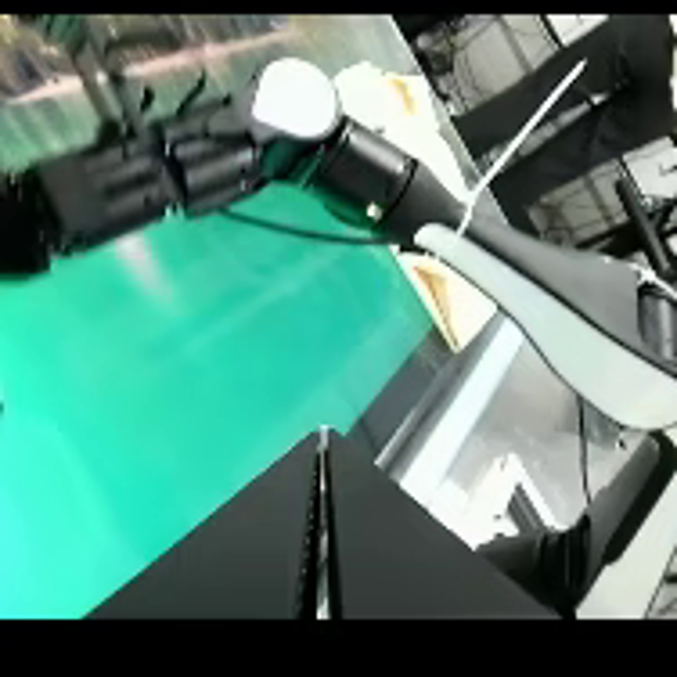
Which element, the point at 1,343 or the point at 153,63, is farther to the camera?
the point at 153,63

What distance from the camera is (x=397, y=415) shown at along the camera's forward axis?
846 mm

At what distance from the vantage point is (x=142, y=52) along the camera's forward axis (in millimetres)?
723

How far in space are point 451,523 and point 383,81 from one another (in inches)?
20.54

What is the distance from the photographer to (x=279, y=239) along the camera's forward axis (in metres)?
0.781

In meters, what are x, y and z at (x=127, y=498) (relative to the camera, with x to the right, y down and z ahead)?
(-0.138, 0.105, 0.565)

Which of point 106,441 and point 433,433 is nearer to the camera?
point 106,441

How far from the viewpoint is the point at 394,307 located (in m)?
0.897

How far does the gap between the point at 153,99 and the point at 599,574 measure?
54.5cm

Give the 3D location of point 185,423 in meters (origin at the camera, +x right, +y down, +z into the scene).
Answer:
(-0.111, 0.061, 0.626)

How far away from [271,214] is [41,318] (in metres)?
0.283

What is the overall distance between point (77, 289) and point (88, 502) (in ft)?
0.476

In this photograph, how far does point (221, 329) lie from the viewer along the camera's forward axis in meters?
0.685

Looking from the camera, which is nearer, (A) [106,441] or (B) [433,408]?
(A) [106,441]

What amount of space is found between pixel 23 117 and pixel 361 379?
14.91 inches

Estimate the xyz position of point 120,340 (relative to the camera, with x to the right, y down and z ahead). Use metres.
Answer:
(-0.152, 0.001, 0.601)

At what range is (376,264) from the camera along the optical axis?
895 millimetres

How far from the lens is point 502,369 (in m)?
1.034

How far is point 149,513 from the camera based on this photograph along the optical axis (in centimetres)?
57.5

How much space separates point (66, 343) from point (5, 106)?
0.570 ft

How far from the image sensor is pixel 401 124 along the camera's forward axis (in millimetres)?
1018
